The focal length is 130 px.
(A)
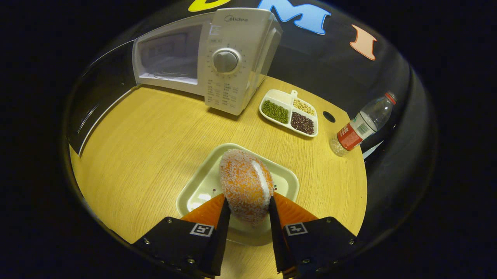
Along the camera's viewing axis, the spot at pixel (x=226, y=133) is 0.228 m out.
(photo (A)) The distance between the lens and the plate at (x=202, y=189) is 0.159 m.
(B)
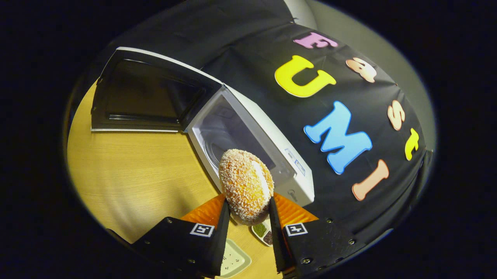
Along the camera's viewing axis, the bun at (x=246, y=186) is 0.116 m out.
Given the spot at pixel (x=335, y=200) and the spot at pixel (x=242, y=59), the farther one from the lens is the spot at pixel (x=242, y=59).
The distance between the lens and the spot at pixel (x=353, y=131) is 0.474 m.
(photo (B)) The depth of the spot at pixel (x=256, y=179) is 0.121 m.
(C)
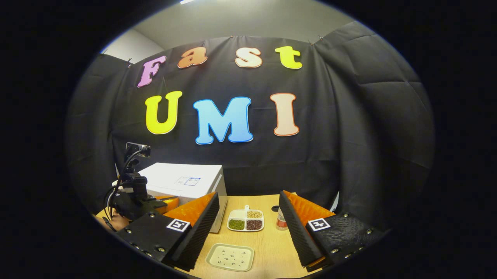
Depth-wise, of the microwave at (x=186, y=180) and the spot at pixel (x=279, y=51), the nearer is the microwave at (x=186, y=180).
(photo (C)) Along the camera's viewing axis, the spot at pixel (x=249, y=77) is 0.653 m out.
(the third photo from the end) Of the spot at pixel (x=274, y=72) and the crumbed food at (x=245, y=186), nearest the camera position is the crumbed food at (x=245, y=186).
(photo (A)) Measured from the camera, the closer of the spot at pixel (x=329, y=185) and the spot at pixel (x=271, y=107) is the spot at pixel (x=329, y=185).
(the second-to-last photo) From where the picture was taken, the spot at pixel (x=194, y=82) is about 0.267 m away.
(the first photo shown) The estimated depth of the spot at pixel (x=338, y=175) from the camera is 0.221 m.
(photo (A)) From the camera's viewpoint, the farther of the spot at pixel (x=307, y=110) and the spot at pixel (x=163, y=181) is the spot at pixel (x=307, y=110).
